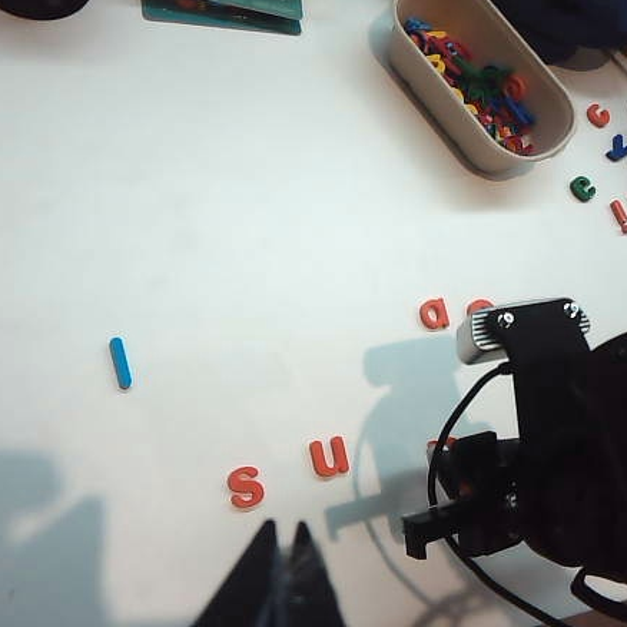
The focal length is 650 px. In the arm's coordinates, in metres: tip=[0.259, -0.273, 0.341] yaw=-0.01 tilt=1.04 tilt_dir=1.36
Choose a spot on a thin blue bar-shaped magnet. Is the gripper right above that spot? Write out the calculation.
Thin blue bar-shaped magnet: pixel (123, 375)
Spot straight below the gripper: (133, 608)
Error right in the image ≈ -0.028 m
Error up in the image ≈ 0.125 m
Image right, in the arm's axes = (cos(yaw), sin(yaw)) = (cos(-0.01), sin(-0.01)) = (1.000, -0.010)
Image up, in the arm's axes = (-sin(yaw), cos(yaw)) = (0.010, 1.000)
Move = error right * image right + error up * image up = -0.028 * (1.000, -0.010) + 0.125 * (0.010, 1.000) = (-0.027, 0.125) m
Target = tip + move = (0.259, -0.273) + (-0.027, 0.125) = (0.232, -0.148) m
Length of the move = sqrt((-0.027)^2 + 0.125^2) = 0.128 m
Lined up (within 0.02 m)? 0.128 >= 0.02, so no
